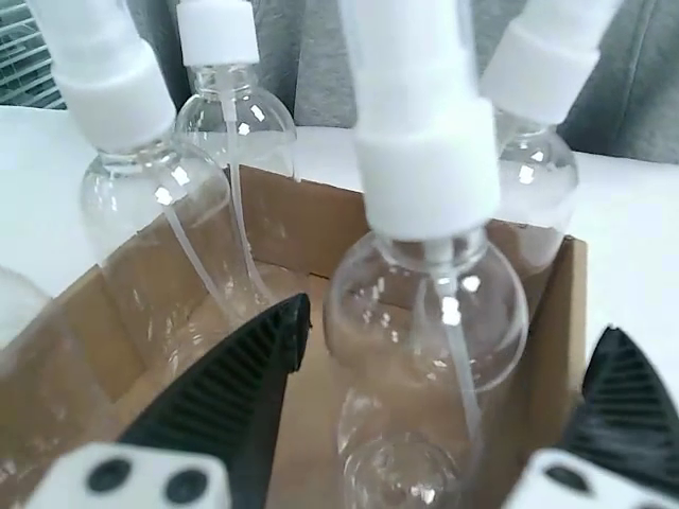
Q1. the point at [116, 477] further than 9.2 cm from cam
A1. No

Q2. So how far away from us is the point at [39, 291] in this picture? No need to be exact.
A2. In camera coordinates, the point at [39, 291] has a depth of 23 cm.

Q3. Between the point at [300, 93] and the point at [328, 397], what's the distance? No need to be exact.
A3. The point at [300, 93] and the point at [328, 397] are 22 cm apart.

